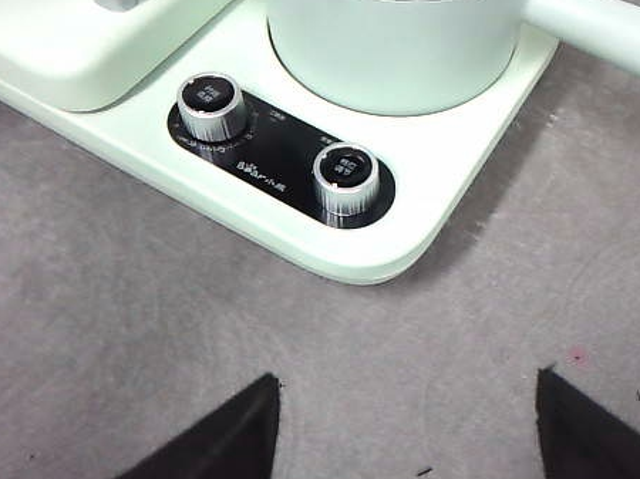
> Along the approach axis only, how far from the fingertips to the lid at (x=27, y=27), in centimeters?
Estimated 24.9 cm.
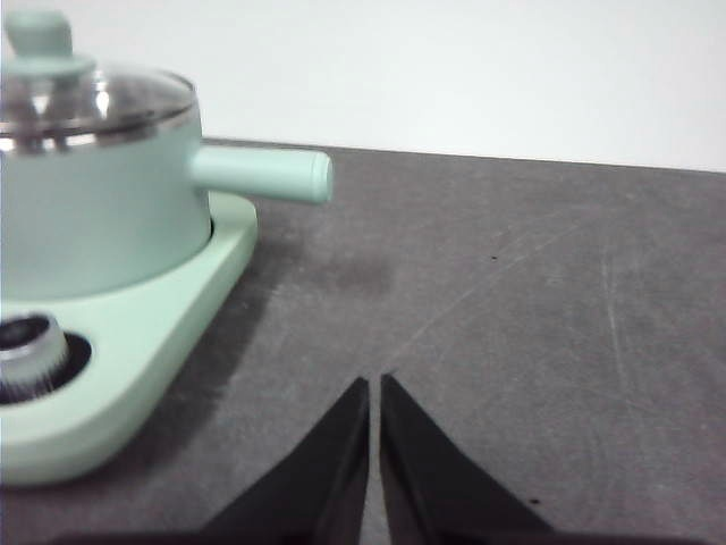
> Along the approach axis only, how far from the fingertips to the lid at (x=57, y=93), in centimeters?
Estimated 18.9 cm.
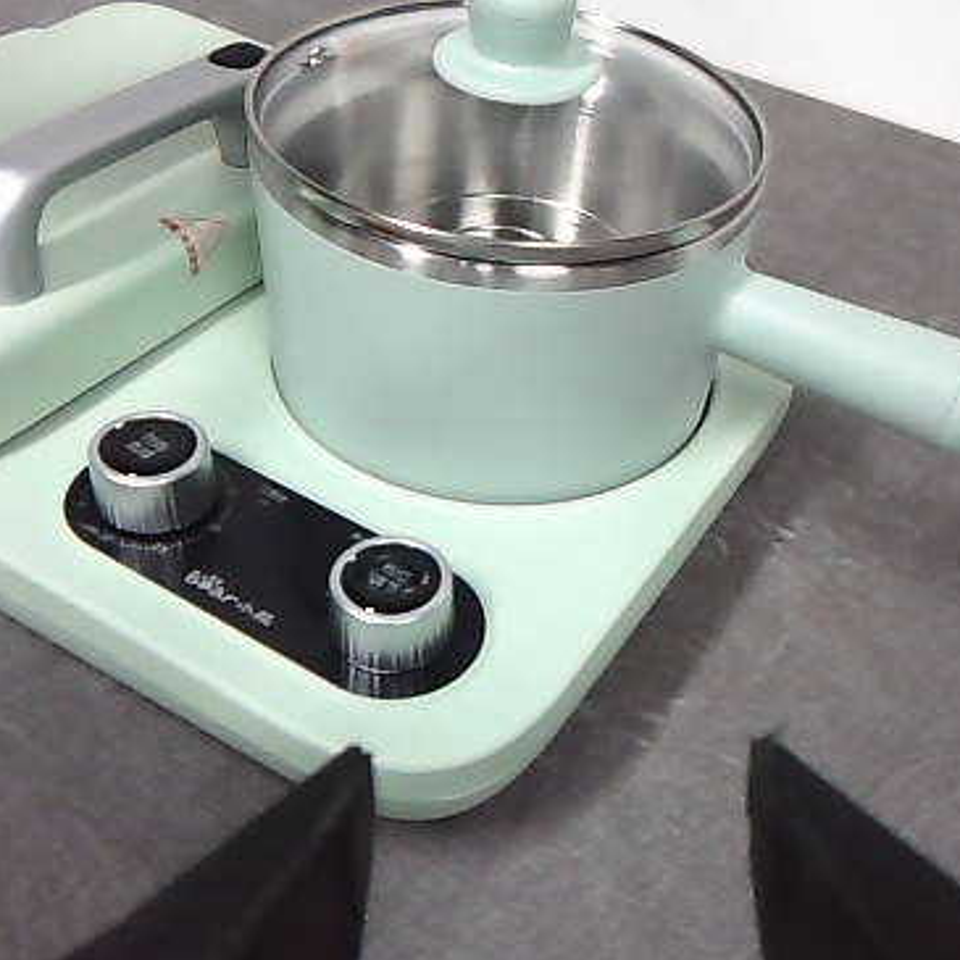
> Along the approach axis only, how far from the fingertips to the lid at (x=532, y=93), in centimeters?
Estimated 25.2 cm.
